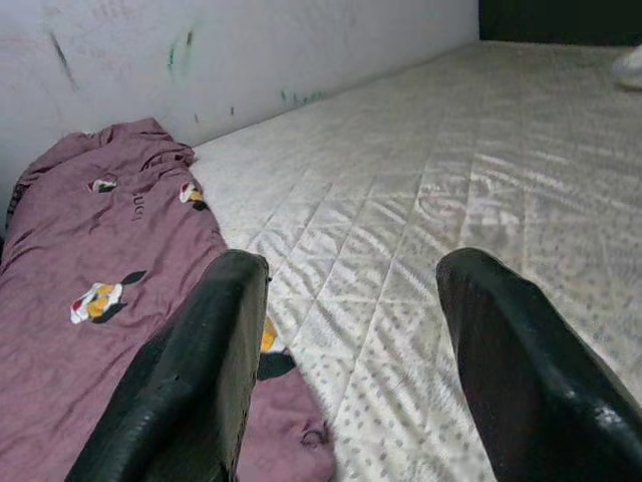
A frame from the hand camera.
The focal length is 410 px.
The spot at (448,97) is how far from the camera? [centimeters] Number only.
116.9
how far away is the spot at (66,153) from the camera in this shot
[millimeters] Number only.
1120
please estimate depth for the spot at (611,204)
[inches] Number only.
24.5
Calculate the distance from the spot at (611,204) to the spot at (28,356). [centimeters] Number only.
92.1
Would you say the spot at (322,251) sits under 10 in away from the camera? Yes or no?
No
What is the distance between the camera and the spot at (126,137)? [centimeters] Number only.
116.3
